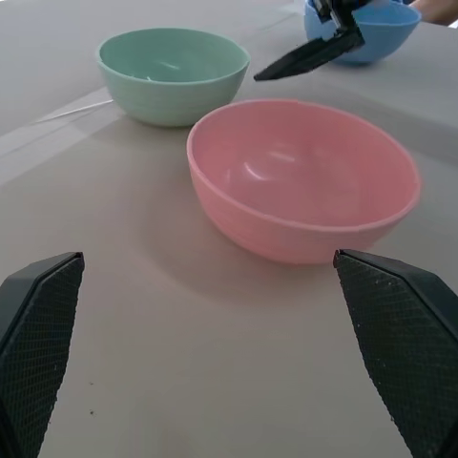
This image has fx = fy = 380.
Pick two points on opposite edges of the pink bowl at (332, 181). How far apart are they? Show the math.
Physical size ~ 12.7 cm
Endpoints: (192, 181), (420, 181)
Size in pixels = 420 - 192 = 228 px
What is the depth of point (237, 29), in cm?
53.0
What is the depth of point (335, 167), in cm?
27.2
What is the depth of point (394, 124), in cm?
35.8
